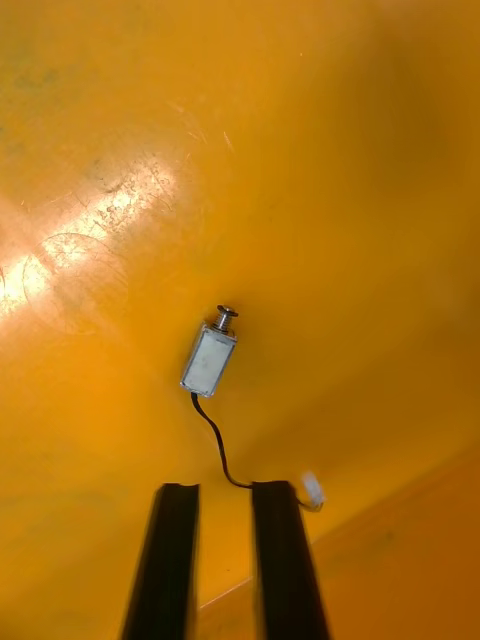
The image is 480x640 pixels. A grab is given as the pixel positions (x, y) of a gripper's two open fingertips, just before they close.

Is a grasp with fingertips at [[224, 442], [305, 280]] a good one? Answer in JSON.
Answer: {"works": false, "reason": "misses"}

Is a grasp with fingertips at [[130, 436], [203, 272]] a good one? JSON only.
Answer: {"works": false, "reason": "slips"}

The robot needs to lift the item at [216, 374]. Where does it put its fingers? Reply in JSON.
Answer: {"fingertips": [[161, 327], [260, 366]]}

